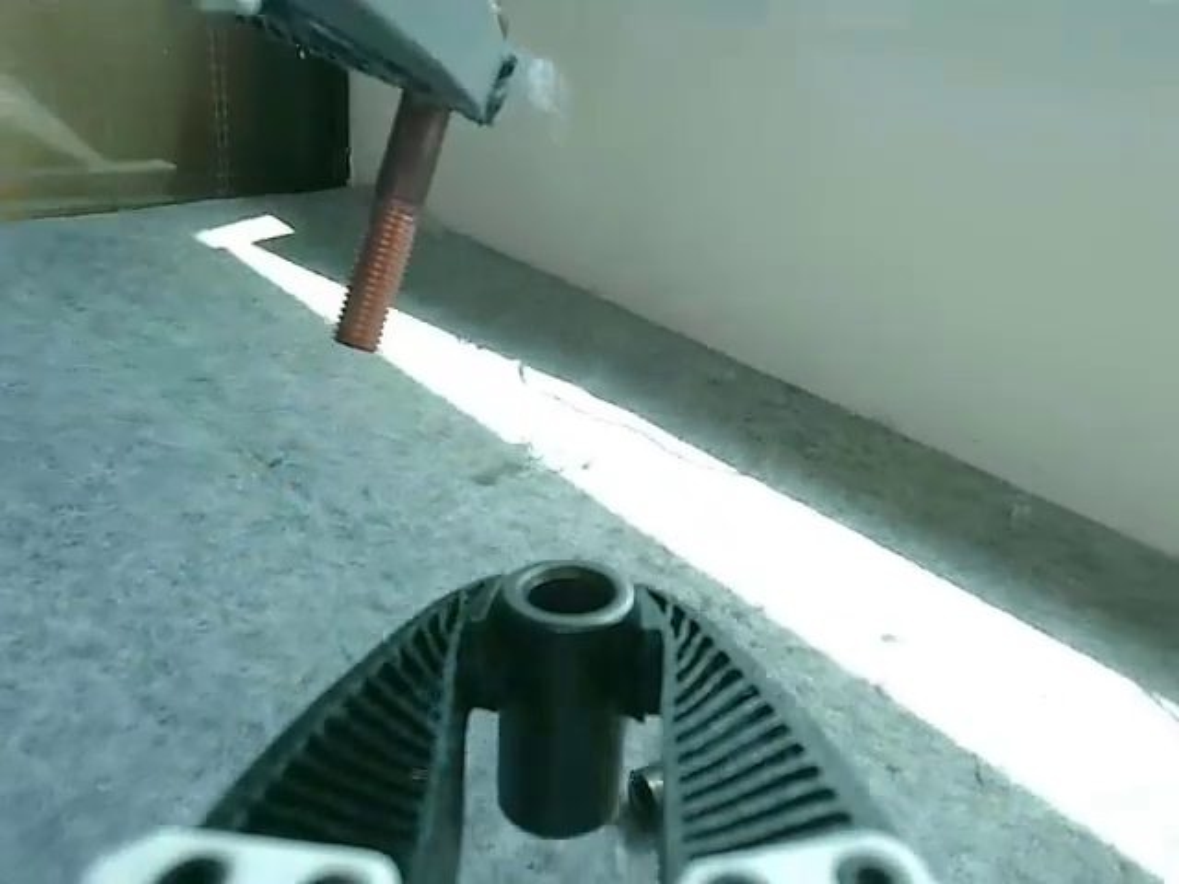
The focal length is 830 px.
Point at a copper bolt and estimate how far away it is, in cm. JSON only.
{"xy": [419, 127], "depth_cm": 15.6}
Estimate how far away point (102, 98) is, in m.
0.642
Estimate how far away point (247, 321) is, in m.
0.488
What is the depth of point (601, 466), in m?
0.409
